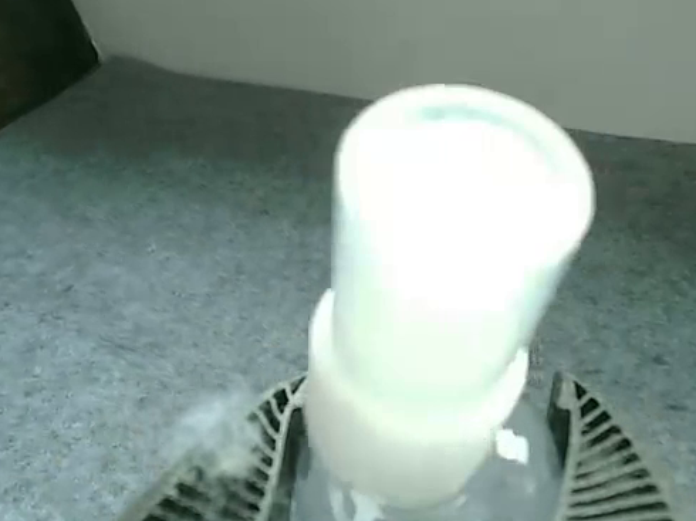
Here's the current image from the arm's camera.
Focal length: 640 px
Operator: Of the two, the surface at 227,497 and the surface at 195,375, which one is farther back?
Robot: the surface at 195,375
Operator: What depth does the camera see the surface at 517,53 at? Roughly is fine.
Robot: 46 centimeters
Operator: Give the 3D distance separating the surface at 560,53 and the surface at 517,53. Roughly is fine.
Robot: 3 centimeters
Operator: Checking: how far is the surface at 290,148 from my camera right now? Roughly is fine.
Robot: 53 centimeters
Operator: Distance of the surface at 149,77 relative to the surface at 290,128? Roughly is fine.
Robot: 22 centimeters
